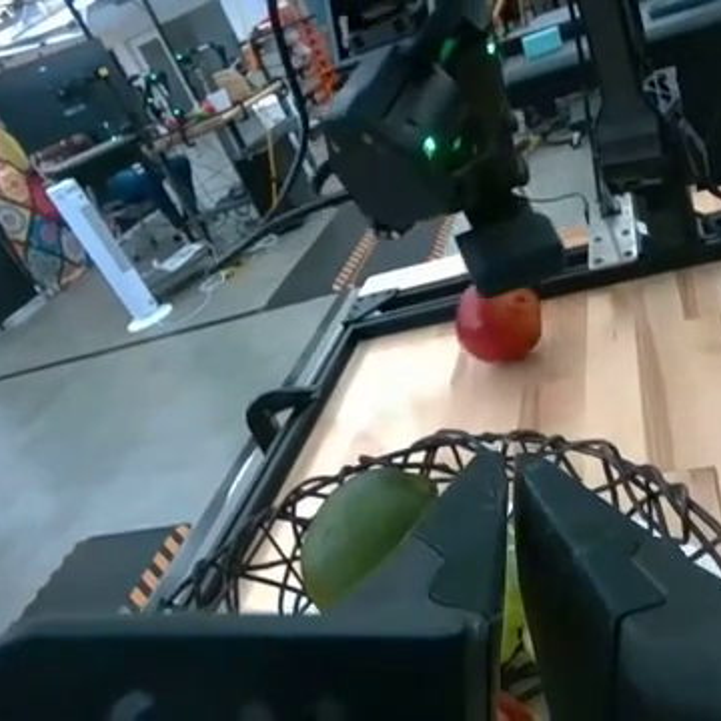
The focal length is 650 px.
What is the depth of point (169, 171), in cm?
424.3
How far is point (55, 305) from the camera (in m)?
5.06
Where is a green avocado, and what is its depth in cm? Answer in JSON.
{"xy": [371, 511], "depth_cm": 32.9}
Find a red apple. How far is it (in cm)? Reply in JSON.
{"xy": [495, 321], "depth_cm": 57.5}
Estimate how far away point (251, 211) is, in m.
4.65
